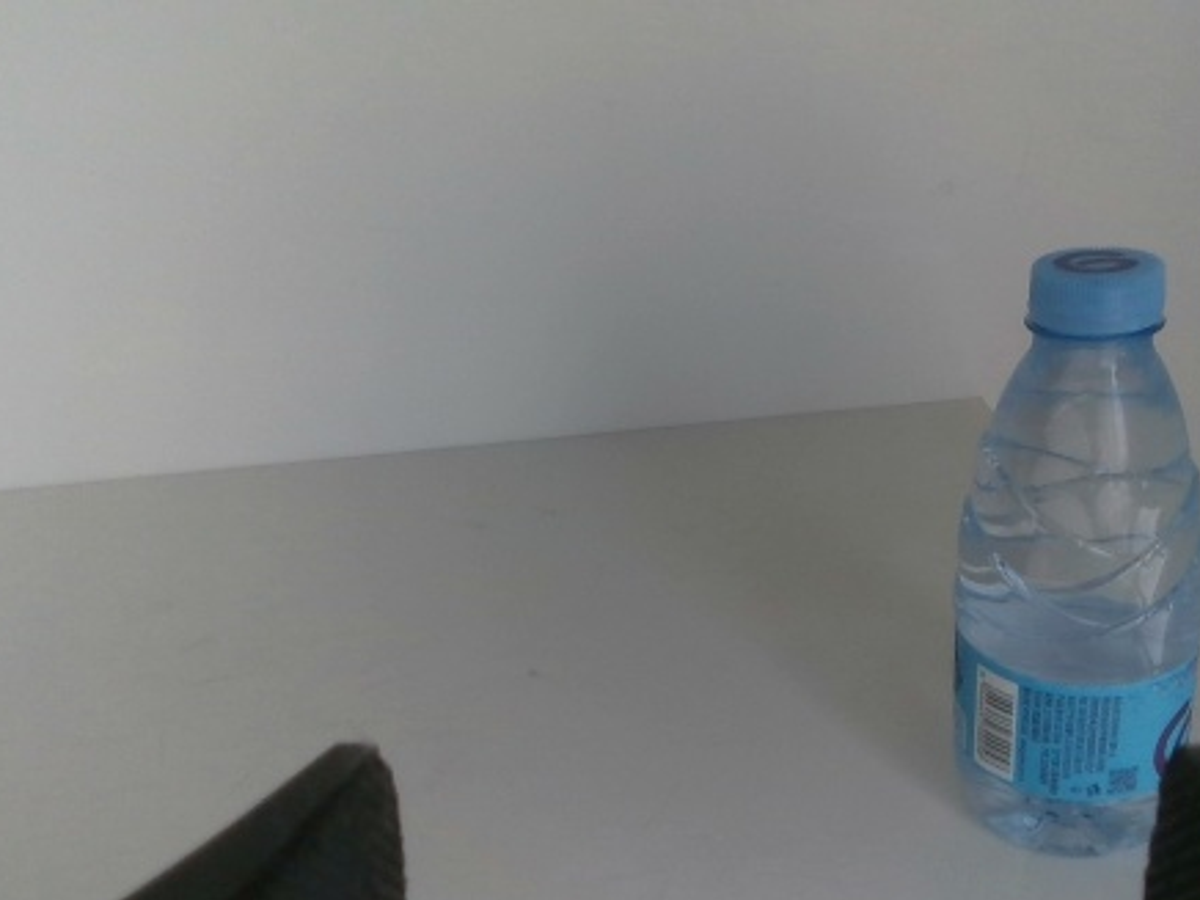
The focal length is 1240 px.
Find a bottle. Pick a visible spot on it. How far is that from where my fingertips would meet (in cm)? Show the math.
Where the fingertips would meet: pixel (781, 824), depth ≈ 11.9 cm
Bottle: pixel (1083, 546), depth ≈ 31.5 cm
Ahead = object depth - fingertip depth = 31.5 - 11.9 = 19.6 cm
Right of the fingertips ≈ 8.7 cm
Down from the fingertips ≈ -1.8 cm
Straight-line distance = sqrt(ahead^2 + right^2 + down^2) = sqrt(19.6^2 + 8.7^2 + (-1.8)^2) = 21.5 cm
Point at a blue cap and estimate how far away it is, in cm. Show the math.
Pixel: (1094, 284)
Opposite edges: (1030, 293), (1162, 293)
Size in the image = 1162 - 1030 = 132 px
Real size ≈ 3.1 cm
Depth = focal length * real size / size in the image = 1240 * 3.1 / 132 = 29.1 cm
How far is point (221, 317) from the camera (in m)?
0.60
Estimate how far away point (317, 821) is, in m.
0.10
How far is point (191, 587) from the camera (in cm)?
51.8
